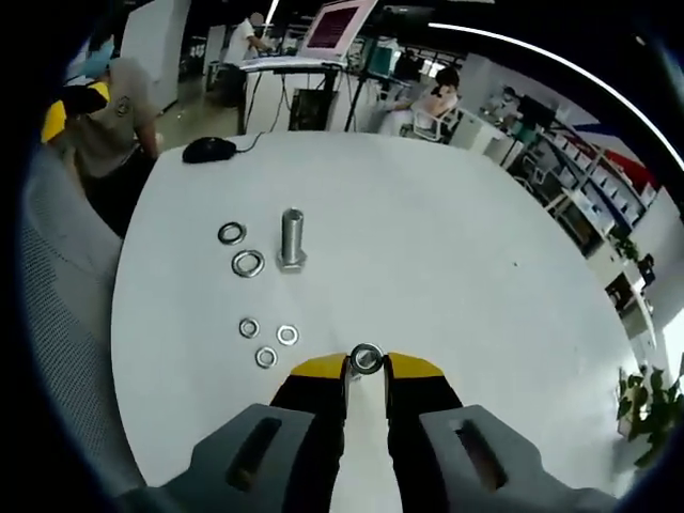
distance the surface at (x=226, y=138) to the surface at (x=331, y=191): 303 mm
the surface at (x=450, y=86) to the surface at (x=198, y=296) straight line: 2352 mm
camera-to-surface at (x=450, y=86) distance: 1544 mm
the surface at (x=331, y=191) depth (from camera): 336 mm
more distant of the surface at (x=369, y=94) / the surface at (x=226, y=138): the surface at (x=369, y=94)
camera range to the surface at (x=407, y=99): 1955 mm
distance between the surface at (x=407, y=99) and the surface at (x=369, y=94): 504 mm
